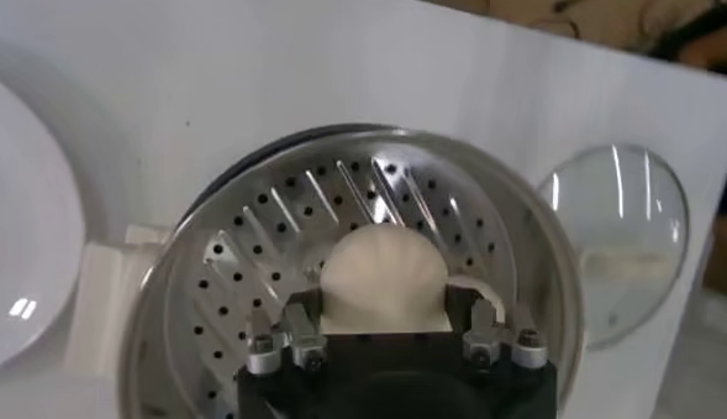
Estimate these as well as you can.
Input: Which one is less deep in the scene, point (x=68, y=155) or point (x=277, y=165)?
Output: Point (x=277, y=165)
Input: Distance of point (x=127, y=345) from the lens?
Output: Roughly 21.6 cm
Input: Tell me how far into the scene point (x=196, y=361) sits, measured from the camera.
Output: Roughly 30.1 cm
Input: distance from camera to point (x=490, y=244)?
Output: Roughly 33.3 cm
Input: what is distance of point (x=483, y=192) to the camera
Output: Roughly 31.2 cm
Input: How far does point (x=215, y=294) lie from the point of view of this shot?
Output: Roughly 29.5 cm
